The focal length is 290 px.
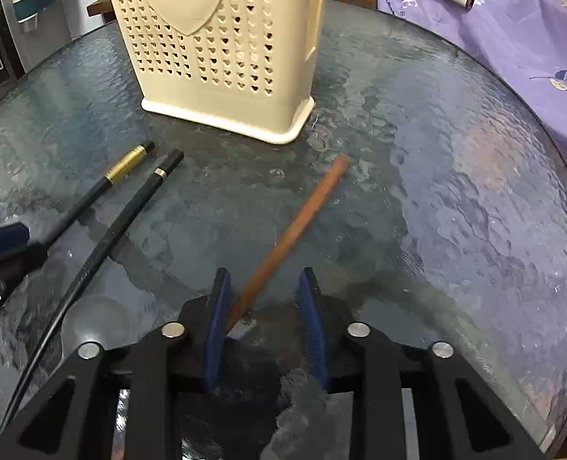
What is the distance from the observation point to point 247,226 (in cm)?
15.2

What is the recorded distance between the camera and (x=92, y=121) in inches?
7.67

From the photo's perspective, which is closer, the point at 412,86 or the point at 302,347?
the point at 302,347

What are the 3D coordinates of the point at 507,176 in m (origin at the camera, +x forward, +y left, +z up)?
(0.189, -0.196, 0.040)

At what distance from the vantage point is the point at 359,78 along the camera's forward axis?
0.24 m

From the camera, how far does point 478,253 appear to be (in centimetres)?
15.0

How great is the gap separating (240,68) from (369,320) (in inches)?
5.99

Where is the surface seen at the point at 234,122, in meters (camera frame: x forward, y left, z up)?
(0.183, 0.033, 0.073)

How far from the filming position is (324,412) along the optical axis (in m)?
0.11

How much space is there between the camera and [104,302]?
12.3 centimetres

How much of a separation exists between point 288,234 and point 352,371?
9.1cm

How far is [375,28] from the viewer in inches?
13.30

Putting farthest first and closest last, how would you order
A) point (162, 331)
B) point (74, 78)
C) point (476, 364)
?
point (74, 78) > point (476, 364) > point (162, 331)

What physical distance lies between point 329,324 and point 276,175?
107 millimetres

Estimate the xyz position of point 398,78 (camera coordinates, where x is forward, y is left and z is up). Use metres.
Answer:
(0.250, -0.122, 0.153)

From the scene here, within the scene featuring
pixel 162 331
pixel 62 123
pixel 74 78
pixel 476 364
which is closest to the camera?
pixel 162 331

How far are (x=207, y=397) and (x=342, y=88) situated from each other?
24.9 centimetres

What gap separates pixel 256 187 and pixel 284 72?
0.07m

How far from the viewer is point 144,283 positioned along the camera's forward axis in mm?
131

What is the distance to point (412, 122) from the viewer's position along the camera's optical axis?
0.690ft

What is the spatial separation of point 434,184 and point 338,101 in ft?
0.34

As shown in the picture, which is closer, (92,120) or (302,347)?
(302,347)
